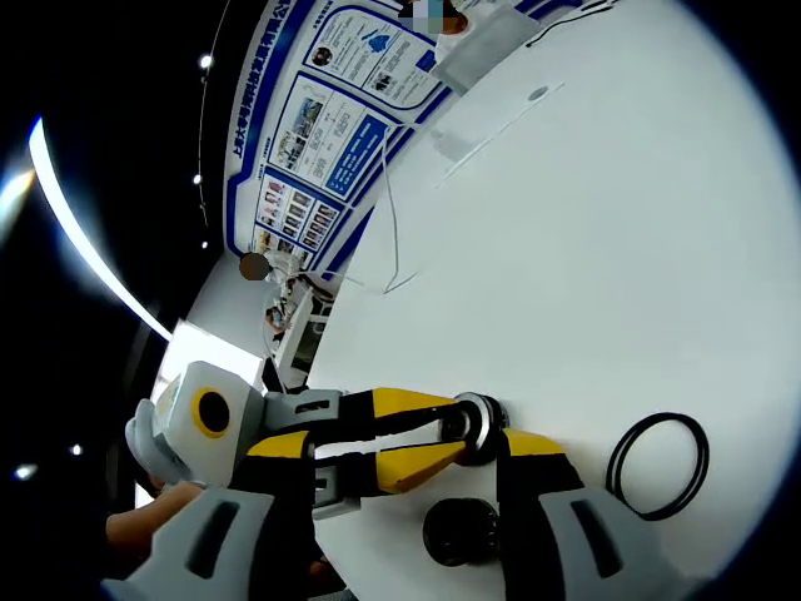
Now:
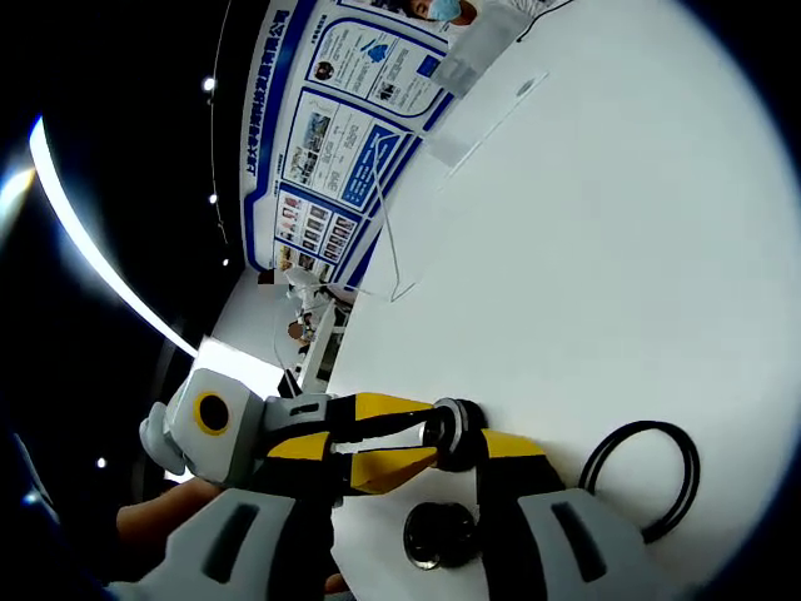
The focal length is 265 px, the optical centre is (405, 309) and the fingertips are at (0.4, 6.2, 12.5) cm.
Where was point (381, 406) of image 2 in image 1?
[401, 402]
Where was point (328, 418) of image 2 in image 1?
[341, 416]
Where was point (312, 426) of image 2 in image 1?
[320, 424]
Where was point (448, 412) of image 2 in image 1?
[472, 407]
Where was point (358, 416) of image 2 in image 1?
[377, 413]
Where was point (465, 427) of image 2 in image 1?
[491, 421]
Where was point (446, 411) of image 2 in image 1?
[469, 405]
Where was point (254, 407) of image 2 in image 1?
[254, 404]
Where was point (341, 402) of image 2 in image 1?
[354, 398]
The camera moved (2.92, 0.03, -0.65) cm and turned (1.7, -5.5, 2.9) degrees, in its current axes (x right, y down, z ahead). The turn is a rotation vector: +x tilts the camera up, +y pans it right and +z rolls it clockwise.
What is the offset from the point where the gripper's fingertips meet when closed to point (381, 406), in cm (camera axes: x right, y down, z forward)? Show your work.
Match in image 1: (401, 402)
Lens distortion: small
Without the rotation = (401, 402) rotated by (-1.7, 5.5, -2.9) degrees = (432, 411)
Shift in x = 432 − 381 = 51 px
Pixels from centre = 432 − 405 = 27 px
Depth = (focal length × move right − pixels from centre × move ahead) / shift = (265 × 2.92 − 27 × (-0.65)) / 51 = (773.8 − (-17.55)) / 51 = 791.35 / 51 = 15.5 cm
Right of the camera ≈ -1.5 cm
Down from the camera ≈ 6.0 cm
From the fingertips = (right, down, depth) − fingertips = (-1.5, 6.0, 15.5) − (0.4, 6.2, 12.5) = (-1.9, -0.2, 3.0) cm
If I closed now, would that point be between the fingertips? no
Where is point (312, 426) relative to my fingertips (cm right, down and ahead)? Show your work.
Match in image 1: (320, 424)
Lens distortion: too large to triangulate
Estimated depth ≈ 15.3 cm
Right of the camera ≈ -6.1 cm
Down from the camera ≈ 7.6 cm
From the fingertips = (right, down, depth) − fingertips = (-6.1, 7.6, 15.3) − (0.4, 6.2, 12.5) = (-6.5, 1.4, 2.8) cm
If I closed now, would that point be between the fingertips? no
